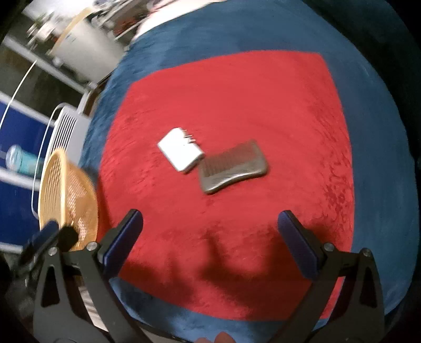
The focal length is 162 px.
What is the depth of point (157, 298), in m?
0.183
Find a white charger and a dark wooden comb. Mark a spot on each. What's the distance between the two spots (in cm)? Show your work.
White charger: at (180, 152), depth ≈ 23.1 cm
Dark wooden comb: at (233, 166), depth ≈ 20.8 cm
Offset in the image plane ≈ 7.5 cm
Depth offset = 23.1 - 20.8 = 2.3 cm
Straight-line distance = √(offset in the image plane² + depth offset²) = √(7.5² + 2.3²) = 7.8 cm
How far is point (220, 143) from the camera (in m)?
0.228
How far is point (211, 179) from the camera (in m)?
0.213
